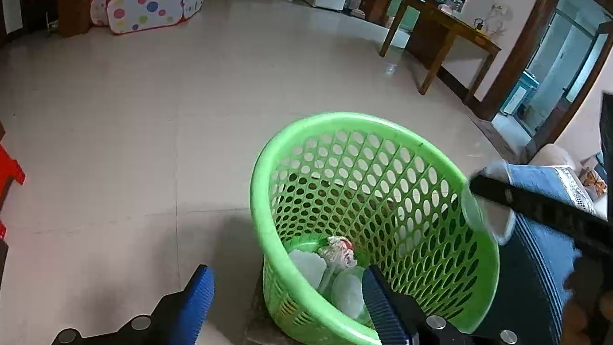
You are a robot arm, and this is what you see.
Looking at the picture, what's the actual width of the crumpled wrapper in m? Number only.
0.053
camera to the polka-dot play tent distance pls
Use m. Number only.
1.690
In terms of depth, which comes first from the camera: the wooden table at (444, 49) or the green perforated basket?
green perforated basket
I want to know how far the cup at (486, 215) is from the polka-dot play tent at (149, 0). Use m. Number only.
2.670
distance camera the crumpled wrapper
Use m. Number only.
0.418
